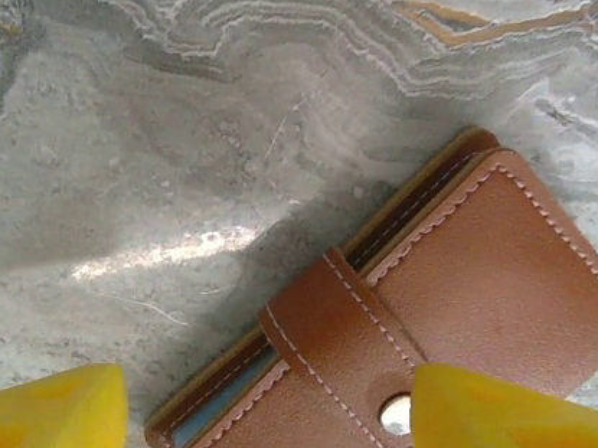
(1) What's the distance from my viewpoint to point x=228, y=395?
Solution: Roughly 12.2cm.
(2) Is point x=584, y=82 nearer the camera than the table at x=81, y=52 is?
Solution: no
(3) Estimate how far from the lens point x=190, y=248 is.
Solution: Around 11.7cm.
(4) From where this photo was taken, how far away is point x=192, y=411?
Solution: 12.6cm or so.
